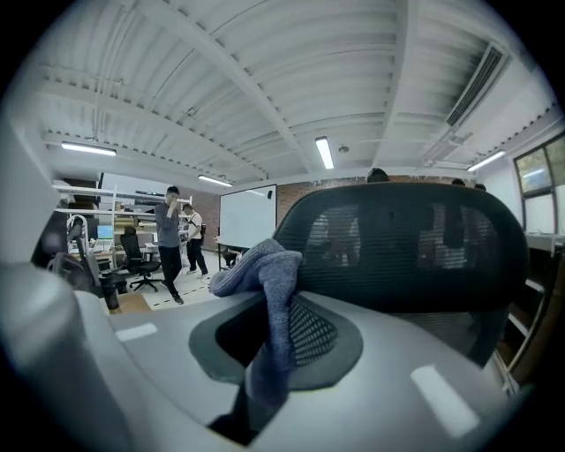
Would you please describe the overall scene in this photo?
This is a wide-angle view of an indoor workspace with a white ribbed ceiling and bright strip lights. A grey-blue cloth and a black mesh chair are close to the camera, while two people are on the left near shelves, desks and a whiteboard. Part of a brick wall is visible at the back, and there is a window on the right.

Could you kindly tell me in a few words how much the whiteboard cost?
Sorry, the photo can't show that.

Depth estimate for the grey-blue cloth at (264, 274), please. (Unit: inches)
3.6 inches

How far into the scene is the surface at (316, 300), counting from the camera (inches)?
3.2 inches

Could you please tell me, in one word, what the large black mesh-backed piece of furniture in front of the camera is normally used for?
Sitting

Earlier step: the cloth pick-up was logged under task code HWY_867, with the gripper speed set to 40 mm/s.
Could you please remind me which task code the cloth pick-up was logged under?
The cloth pick-up was logged under task code HWY_867.

